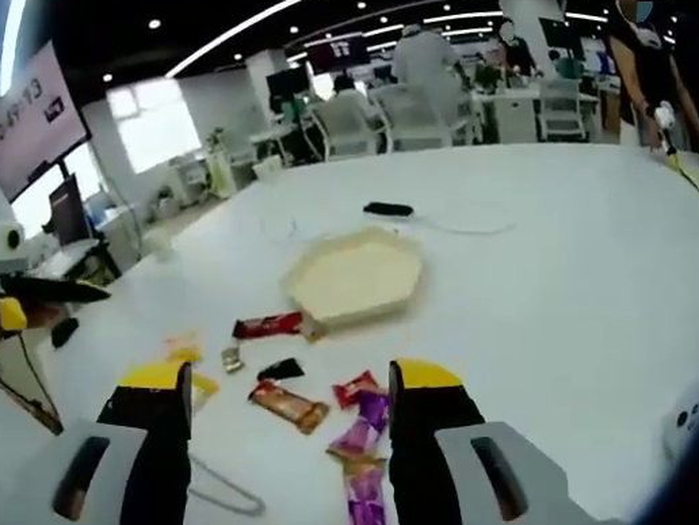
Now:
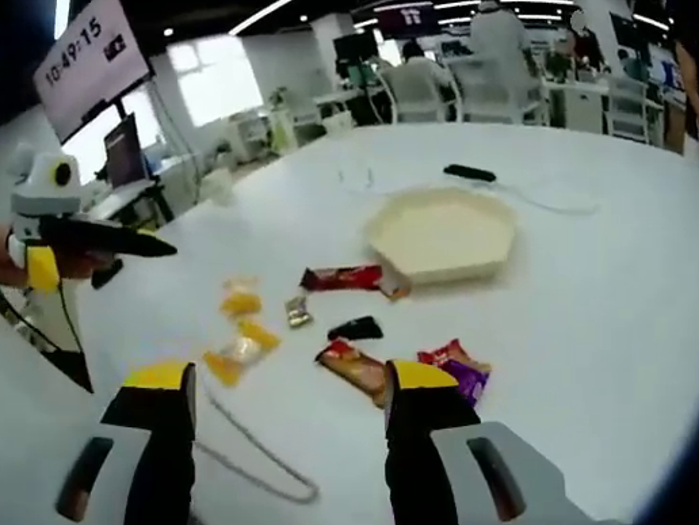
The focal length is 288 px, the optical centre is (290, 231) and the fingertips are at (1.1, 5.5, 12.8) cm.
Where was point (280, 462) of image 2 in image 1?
[227, 481]
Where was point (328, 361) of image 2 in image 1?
[259, 399]
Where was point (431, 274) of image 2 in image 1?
[341, 317]
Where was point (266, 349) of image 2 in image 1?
[207, 393]
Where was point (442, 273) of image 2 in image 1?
[351, 315]
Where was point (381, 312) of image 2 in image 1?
[302, 353]
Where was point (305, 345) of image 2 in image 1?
[239, 387]
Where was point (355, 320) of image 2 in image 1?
[279, 363]
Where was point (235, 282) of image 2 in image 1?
[176, 338]
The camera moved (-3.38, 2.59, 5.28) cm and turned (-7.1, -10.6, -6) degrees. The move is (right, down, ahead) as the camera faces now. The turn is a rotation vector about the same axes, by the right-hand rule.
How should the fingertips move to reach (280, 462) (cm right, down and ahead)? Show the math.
Same point in image 1: (227, 481)
Lens distortion: too large to triangulate
Depth by eye ≈ 16.9 cm
Right of the camera ≈ -0.8 cm
Down from the camera ≈ 17.8 cm
From the fingertips = (right, down, depth) - fingertips = (-0.8, 17.8, 16.9) - (1.1, 5.5, 12.8) = (-1.9, 12.3, 4.1) cm
Would closing now pinch that exact spot? no
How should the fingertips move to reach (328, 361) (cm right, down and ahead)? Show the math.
Same point in image 1: (259, 399)
Lens distortion: too large to triangulate
Depth by eye ≈ 23.7 cm
Right of the camera ≈ 3.4 cm
Down from the camera ≈ 11.7 cm
From the fingertips = (right, down, depth) - fingertips = (3.4, 11.7, 23.7) - (1.1, 5.5, 12.8) = (2.3, 6.2, 10.9) cm
Would closing now pinch that exact spot? no
